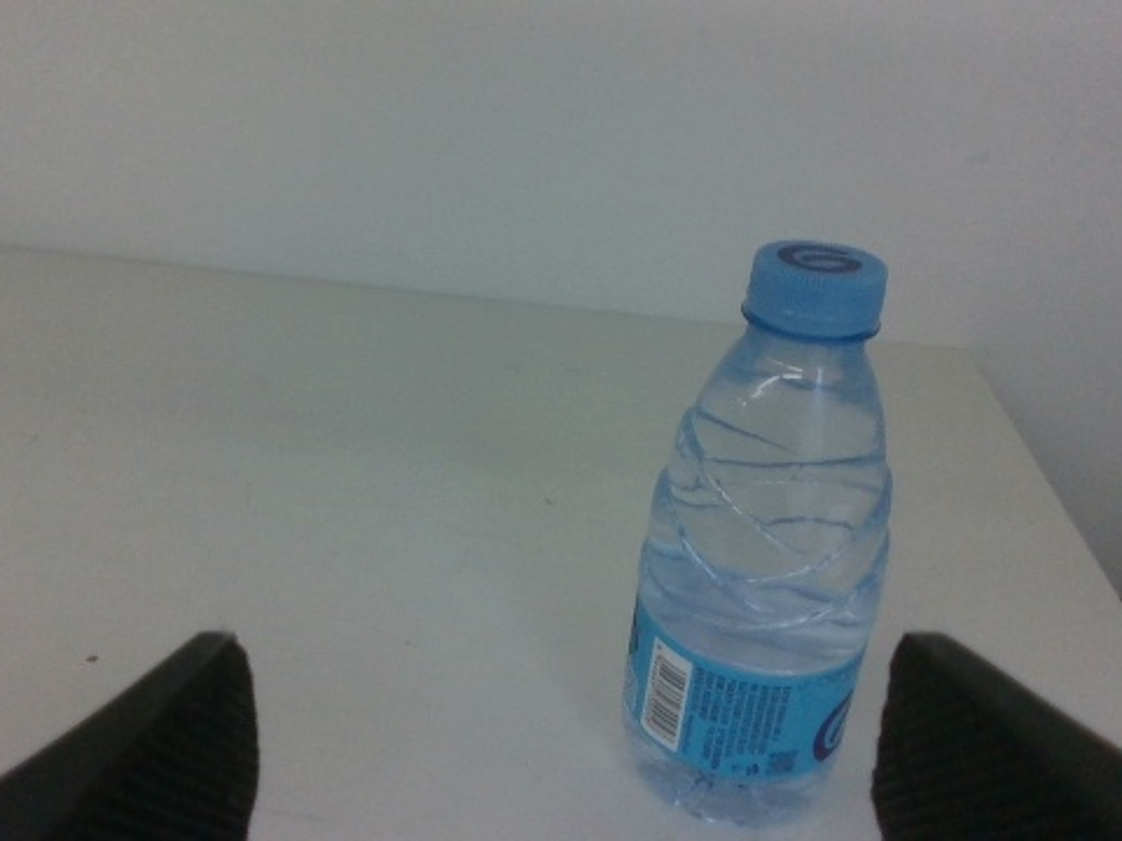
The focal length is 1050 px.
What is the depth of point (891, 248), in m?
0.616
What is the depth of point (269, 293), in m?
0.643
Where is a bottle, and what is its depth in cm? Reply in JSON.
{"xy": [765, 545], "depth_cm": 25.8}
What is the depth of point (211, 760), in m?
0.104
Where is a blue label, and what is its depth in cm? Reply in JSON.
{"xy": [749, 725], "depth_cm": 27.5}
